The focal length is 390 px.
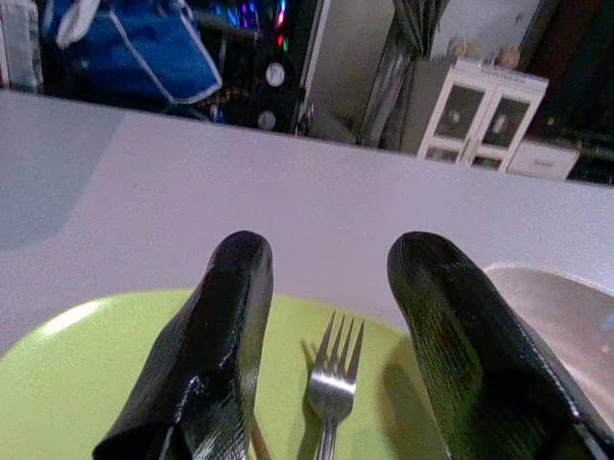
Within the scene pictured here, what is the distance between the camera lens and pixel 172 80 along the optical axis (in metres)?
0.696

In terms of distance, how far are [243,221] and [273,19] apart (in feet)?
3.095

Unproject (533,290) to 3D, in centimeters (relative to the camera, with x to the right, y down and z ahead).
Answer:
(15.8, 4.5, 27.2)

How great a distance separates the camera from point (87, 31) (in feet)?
1.992

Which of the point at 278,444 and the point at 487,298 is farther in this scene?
the point at 278,444

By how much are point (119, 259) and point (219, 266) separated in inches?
8.45

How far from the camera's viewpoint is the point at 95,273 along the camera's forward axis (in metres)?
0.251

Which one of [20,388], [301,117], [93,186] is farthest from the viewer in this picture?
[301,117]

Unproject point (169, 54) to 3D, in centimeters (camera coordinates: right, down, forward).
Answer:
(-24.3, -30.4, 68.4)

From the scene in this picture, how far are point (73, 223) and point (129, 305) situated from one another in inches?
4.79

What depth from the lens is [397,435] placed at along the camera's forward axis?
189 millimetres

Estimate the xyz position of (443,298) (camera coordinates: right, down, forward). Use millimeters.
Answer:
(26, 14, 76)

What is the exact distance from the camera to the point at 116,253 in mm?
274

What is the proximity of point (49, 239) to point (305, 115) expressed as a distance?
0.607 m

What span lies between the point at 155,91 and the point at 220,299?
0.715 meters

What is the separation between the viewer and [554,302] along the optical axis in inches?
10.70

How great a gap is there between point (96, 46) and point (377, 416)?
0.688 m

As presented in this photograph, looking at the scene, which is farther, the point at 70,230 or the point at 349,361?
the point at 70,230

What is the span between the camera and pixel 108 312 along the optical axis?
20.5cm

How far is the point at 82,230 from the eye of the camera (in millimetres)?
289

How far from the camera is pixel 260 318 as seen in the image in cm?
8.9

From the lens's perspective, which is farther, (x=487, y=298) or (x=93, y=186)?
(x=93, y=186)

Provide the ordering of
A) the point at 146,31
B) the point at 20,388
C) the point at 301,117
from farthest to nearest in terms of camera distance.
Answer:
the point at 301,117
the point at 146,31
the point at 20,388
